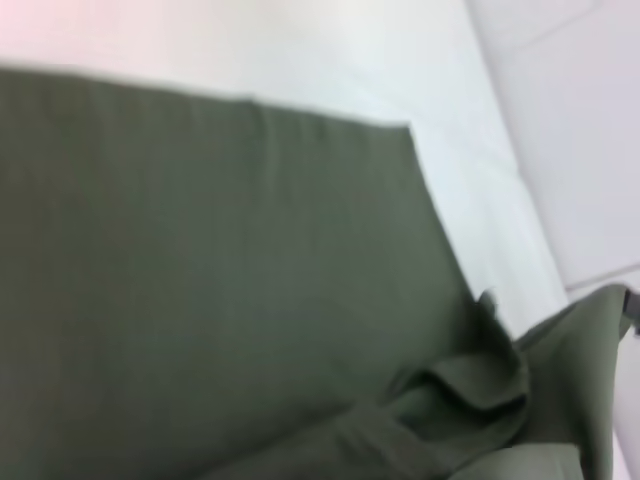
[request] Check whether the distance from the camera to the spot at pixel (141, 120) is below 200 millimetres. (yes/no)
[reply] No
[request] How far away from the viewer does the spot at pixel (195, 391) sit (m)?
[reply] 0.281
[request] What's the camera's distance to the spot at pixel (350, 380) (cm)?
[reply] 38.5
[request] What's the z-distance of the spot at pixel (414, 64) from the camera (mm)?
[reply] 728
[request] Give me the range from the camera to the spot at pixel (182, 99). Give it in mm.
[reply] 355
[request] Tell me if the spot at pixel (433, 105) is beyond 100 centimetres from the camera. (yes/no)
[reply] No
